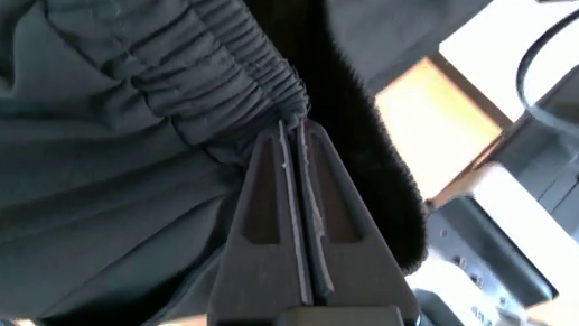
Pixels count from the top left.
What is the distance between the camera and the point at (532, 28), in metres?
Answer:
1.199 metres
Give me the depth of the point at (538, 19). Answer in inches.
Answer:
45.9 inches
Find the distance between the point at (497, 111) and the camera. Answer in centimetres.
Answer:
152.3 centimetres
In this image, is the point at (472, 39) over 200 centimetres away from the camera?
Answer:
no
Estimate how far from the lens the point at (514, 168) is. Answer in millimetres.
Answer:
429 millimetres
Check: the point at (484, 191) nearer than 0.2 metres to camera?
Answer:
no
